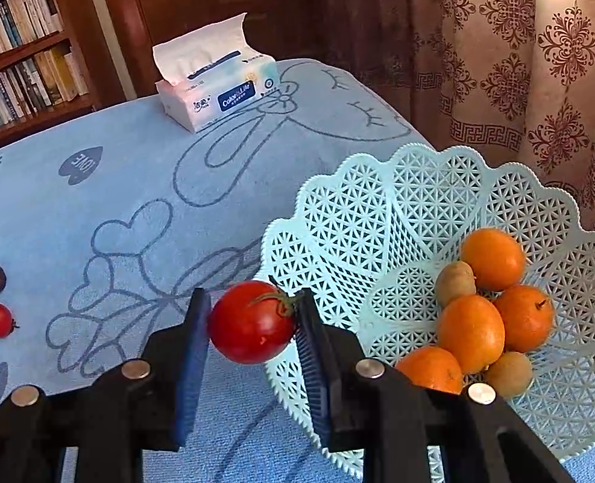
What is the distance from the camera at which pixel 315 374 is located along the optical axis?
8.6 cm

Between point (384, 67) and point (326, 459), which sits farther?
point (384, 67)

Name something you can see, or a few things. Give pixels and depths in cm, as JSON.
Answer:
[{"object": "basket", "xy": [380, 204], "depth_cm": 24.4}, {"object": "tomato", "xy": [252, 321], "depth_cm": 10.8}]

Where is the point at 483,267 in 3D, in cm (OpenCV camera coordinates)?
(11.3, 1.7, 20.3)

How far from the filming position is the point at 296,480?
0.158m

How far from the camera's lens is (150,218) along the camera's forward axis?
11.73 inches

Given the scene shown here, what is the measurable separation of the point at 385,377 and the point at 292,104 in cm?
37.4

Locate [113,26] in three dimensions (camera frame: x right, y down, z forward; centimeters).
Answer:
(-67.2, -80.3, 108.8)

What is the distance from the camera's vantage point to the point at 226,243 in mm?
271

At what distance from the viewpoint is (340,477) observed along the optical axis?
157mm

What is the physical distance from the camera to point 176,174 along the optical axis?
336 millimetres

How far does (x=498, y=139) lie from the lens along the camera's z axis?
2.335 feet

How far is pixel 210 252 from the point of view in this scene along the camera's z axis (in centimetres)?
26.8

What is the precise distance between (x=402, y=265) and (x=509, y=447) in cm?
18.7

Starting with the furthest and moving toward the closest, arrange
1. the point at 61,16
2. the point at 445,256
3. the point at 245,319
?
the point at 61,16, the point at 445,256, the point at 245,319

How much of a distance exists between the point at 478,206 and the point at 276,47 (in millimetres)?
1250

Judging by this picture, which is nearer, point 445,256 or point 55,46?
point 445,256

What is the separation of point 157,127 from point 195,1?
39.76 inches
